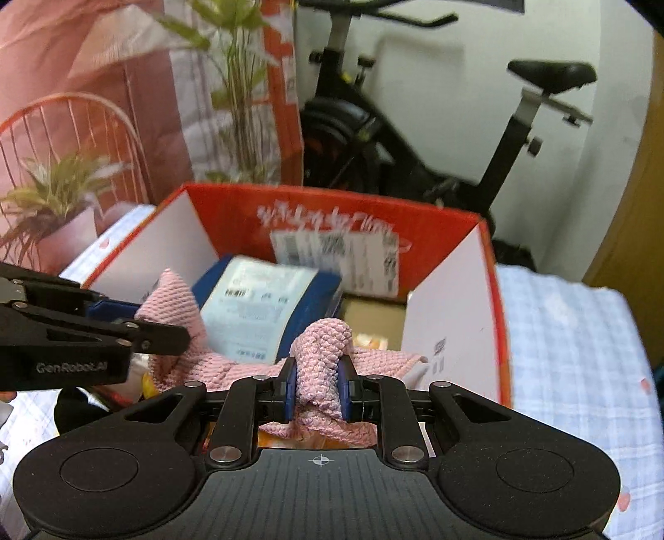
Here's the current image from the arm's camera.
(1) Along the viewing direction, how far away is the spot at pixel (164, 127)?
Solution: The depth is 54.1 cm.
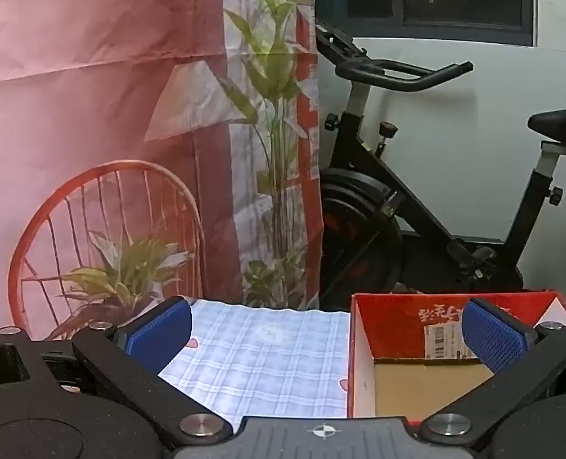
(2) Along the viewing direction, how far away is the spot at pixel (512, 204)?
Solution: The depth is 130.2 cm.
